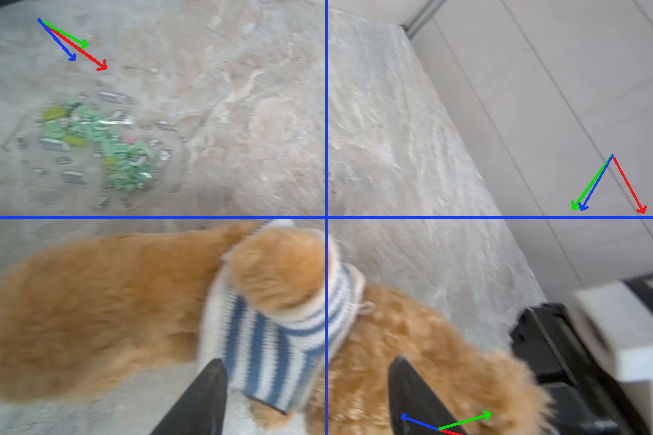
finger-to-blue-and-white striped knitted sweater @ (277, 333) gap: 49 mm
